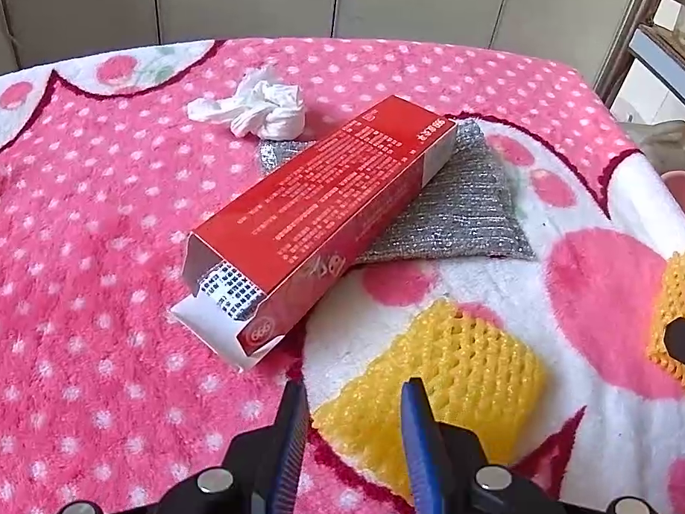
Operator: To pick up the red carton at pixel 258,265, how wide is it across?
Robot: 5.0 centimeters
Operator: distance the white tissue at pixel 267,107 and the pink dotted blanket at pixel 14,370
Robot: 17.7 centimeters
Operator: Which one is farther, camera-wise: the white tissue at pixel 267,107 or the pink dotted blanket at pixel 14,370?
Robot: the white tissue
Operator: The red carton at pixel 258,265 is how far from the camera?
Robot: 16.1 centimeters
